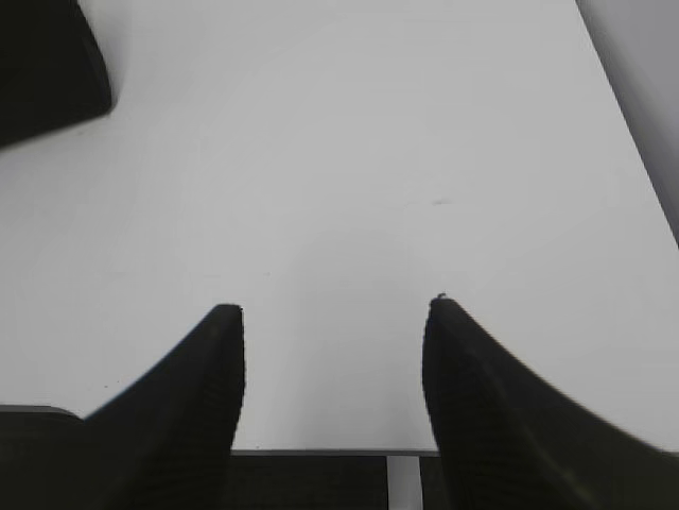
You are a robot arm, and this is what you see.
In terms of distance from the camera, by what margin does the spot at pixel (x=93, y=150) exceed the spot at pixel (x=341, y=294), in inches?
2.4
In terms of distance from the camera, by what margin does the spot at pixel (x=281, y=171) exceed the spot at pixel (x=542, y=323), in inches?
2.4
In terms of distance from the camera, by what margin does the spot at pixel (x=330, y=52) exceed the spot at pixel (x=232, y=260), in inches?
4.8
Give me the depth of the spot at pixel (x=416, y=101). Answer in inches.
17.3
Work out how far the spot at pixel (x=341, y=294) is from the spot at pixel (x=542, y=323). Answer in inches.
5.1
